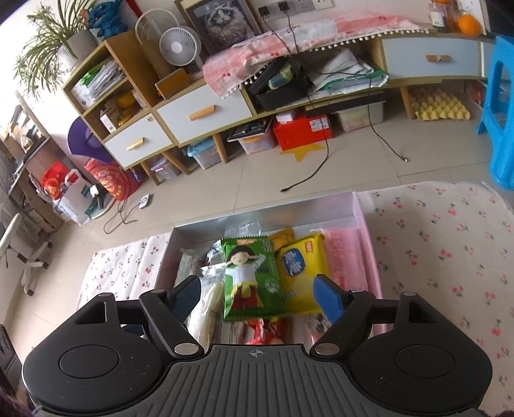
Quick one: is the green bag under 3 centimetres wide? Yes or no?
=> No
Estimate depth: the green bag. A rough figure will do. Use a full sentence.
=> The camera is separated from the green bag by 19 centimetres.
